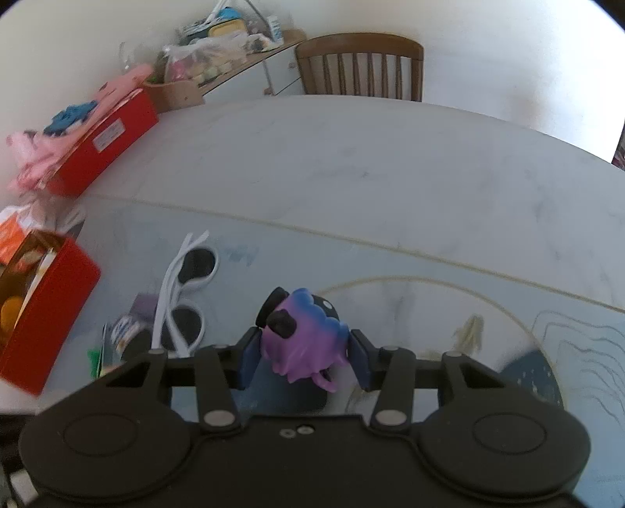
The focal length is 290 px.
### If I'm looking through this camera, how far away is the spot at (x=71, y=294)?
9.4 inches, roughly.

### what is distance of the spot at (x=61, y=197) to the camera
That's 19.0 inches.

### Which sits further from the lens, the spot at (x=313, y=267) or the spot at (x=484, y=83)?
the spot at (x=484, y=83)

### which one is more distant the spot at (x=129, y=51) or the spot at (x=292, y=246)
The spot at (x=129, y=51) sits farther back.

